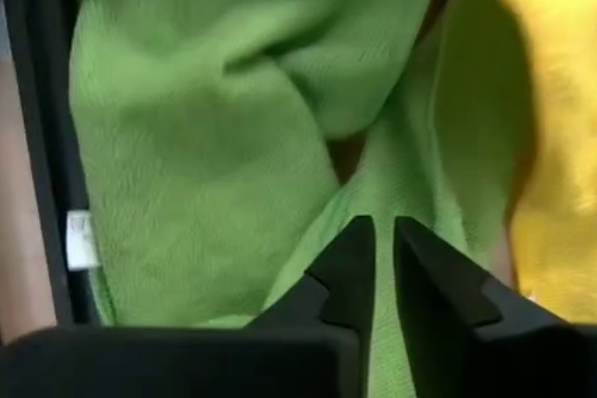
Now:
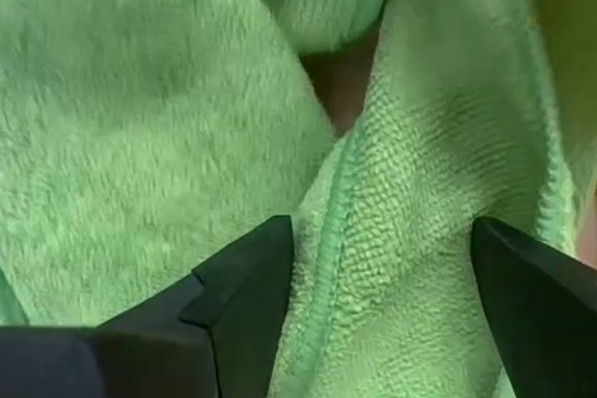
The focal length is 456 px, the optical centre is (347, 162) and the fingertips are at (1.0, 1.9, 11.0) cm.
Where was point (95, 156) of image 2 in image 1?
[191, 199]
